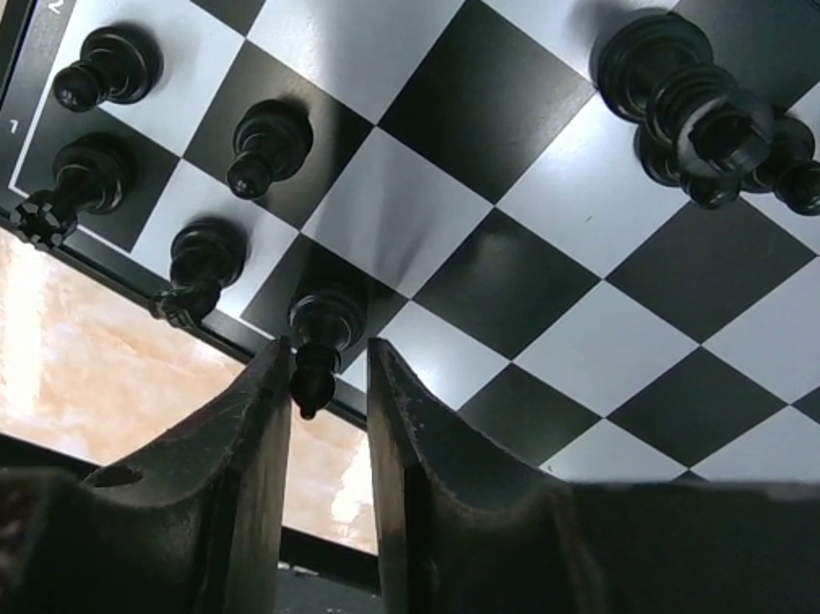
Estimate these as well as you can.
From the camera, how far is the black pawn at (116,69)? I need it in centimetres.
It's 12.4 centimetres away.
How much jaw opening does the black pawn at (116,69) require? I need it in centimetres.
About 1.5 centimetres across.
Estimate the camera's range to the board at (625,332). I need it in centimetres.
I'd estimate 15.2 centimetres.
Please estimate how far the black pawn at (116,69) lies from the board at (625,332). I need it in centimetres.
Around 12.8 centimetres.
